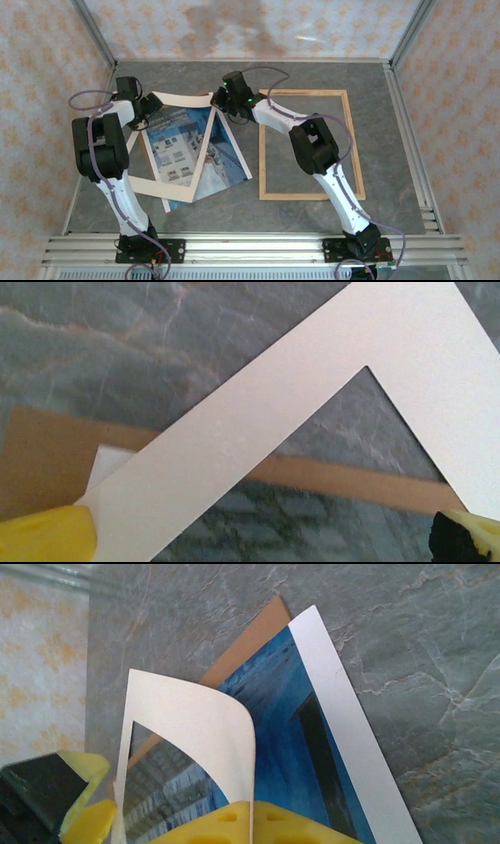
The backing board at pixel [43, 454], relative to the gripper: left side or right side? With the gripper as reference, the backing board at pixel [43, 454] sits to the left.
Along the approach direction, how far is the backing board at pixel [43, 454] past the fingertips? Looking down the gripper's axis, the fingertips are behind the backing board at pixel [43, 454] by 7 millimetres.
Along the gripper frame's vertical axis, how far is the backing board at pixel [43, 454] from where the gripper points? In the gripper's frame, the backing board at pixel [43, 454] sits relative to its pointing line, up or down, at 17 millimetres up.
